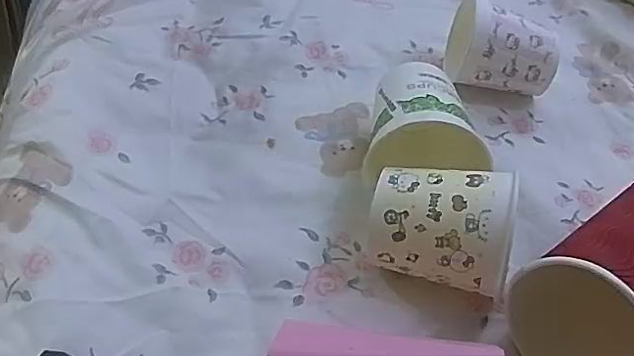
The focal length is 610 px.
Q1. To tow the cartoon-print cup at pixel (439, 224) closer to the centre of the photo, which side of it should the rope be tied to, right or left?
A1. left

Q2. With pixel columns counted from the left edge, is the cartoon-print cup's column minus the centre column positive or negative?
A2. positive

